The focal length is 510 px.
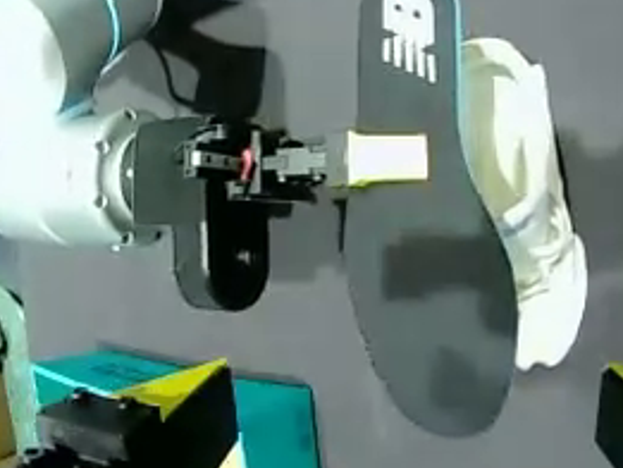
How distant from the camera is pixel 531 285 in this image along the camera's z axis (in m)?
0.367

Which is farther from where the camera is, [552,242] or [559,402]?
[559,402]

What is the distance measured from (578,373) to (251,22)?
0.541 metres

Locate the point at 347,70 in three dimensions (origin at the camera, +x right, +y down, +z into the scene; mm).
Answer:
(35, -176, 527)

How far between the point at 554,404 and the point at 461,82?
13.59 inches

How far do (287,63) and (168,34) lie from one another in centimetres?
21.9

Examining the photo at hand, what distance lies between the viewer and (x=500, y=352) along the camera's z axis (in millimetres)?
232

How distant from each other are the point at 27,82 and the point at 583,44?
48.1 cm

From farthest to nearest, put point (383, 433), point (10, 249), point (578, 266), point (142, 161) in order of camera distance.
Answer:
1. point (10, 249)
2. point (383, 433)
3. point (578, 266)
4. point (142, 161)

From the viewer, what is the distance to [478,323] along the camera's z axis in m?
0.238

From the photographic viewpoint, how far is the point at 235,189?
281mm

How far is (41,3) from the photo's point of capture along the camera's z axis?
0.942ft

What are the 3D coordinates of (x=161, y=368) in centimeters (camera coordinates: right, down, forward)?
(-20.4, 17.5, 63.1)

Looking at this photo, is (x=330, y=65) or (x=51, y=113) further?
(x=330, y=65)

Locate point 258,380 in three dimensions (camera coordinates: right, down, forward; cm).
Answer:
(-6.8, 17.3, 58.6)

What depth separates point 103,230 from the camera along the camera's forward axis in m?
0.325

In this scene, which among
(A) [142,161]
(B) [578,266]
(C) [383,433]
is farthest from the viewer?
(C) [383,433]

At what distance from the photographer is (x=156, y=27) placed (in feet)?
2.206

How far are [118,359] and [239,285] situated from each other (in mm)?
459

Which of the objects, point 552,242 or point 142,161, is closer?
point 142,161

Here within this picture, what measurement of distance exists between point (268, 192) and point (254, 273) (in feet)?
0.183

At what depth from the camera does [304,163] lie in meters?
0.261

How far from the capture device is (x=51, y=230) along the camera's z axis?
352mm
